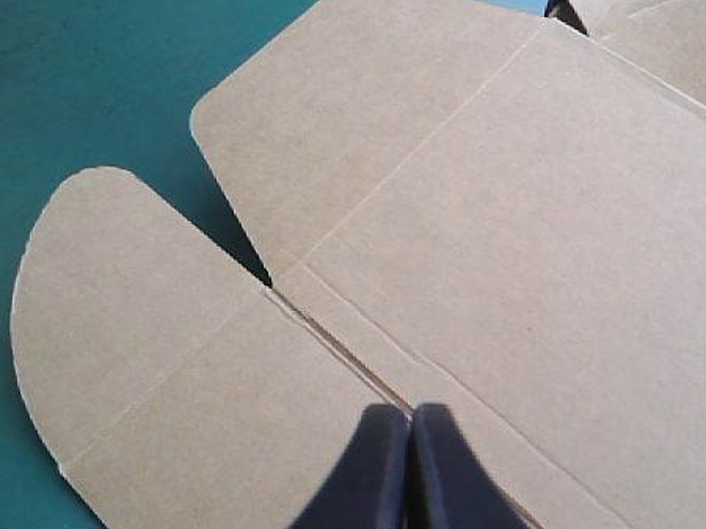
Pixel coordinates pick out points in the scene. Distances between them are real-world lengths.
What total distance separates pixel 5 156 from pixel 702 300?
0.318 metres

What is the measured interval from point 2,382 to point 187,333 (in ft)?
0.233

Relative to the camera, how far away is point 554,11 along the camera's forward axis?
0.376 m

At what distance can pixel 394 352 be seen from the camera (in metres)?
0.290

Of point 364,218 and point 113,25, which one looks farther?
point 113,25

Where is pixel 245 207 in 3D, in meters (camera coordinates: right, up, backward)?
(-0.045, 0.024, -0.329)

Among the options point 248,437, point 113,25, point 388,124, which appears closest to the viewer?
point 248,437

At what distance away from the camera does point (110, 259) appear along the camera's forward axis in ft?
1.058

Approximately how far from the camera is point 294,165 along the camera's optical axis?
0.337 metres

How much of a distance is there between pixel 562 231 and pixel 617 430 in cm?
8.1

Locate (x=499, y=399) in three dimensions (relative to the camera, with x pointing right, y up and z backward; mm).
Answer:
(53, -49, -277)

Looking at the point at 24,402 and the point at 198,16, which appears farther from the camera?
the point at 198,16

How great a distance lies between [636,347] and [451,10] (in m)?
0.183

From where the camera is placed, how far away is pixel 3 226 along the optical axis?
35.5 centimetres

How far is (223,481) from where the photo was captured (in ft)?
0.908

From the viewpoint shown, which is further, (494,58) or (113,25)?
(113,25)

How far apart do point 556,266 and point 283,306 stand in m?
0.108

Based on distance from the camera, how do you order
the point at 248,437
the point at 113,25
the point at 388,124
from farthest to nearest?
the point at 113,25 > the point at 388,124 > the point at 248,437

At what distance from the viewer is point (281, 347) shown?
11.65 inches

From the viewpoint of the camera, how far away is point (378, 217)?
319 mm

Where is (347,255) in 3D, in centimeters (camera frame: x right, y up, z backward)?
(-0.2, 0.4, -31.2)

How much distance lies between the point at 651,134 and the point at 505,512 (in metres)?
0.270

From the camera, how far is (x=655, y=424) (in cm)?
26.6
